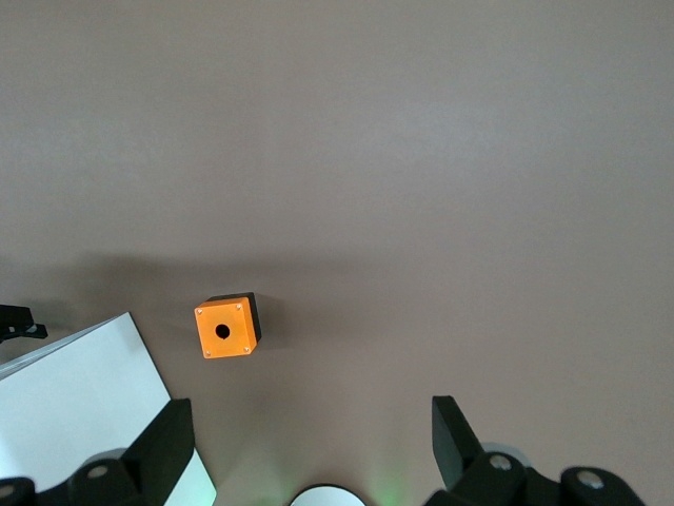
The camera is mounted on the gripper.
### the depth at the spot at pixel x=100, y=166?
622 mm

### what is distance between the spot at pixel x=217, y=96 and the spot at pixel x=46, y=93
264 mm

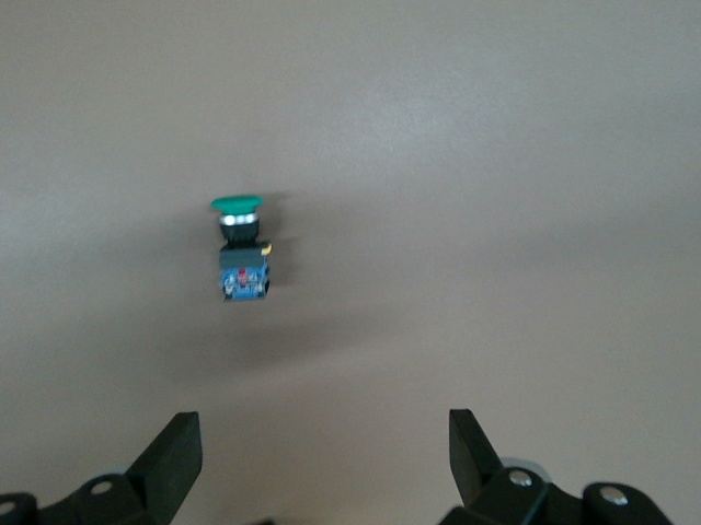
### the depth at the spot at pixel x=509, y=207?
353 mm

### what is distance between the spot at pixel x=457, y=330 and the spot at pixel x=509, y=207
115 mm

